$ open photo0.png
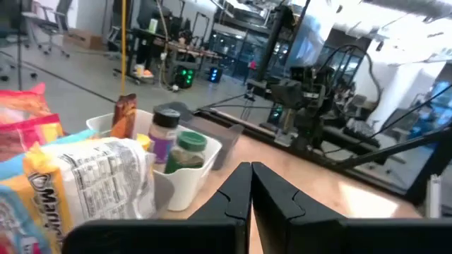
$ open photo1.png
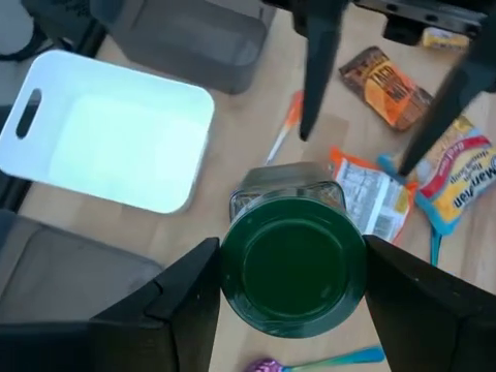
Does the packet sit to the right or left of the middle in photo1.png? Right.
